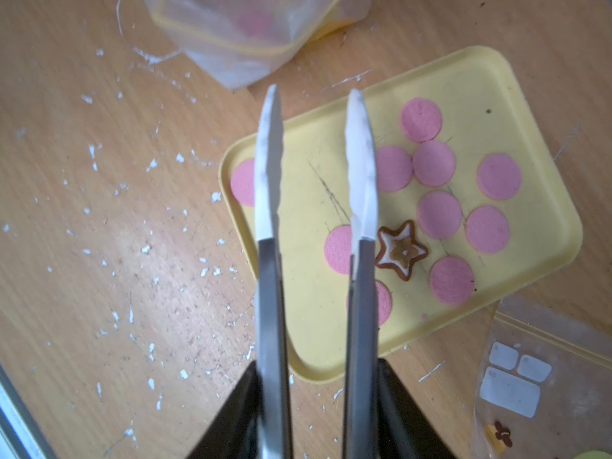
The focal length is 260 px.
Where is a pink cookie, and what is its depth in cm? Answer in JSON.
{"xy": [439, 208], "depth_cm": 25.2}
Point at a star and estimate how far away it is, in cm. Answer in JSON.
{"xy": [400, 251], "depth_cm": 23.0}
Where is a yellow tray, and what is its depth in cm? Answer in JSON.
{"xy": [469, 82], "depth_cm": 26.7}
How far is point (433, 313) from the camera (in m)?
0.244
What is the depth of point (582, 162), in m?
0.266
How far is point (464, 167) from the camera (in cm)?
25.9
